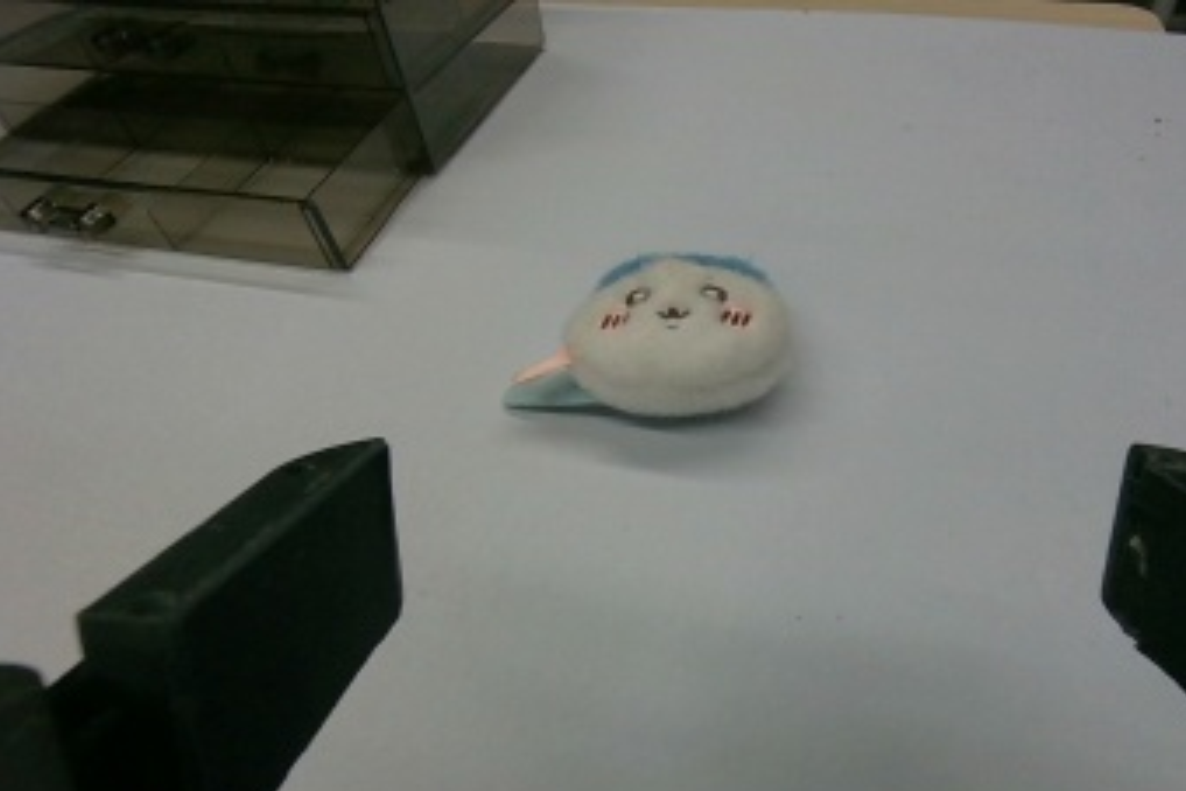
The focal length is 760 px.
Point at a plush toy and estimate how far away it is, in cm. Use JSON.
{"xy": [673, 351], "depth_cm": 19.7}
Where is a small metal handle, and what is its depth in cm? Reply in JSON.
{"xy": [85, 218], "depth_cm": 28.7}
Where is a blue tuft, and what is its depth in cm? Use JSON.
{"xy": [704, 260], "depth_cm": 22.3}
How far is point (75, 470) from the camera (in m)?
0.22
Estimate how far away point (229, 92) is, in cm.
38.2
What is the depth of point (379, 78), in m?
0.29
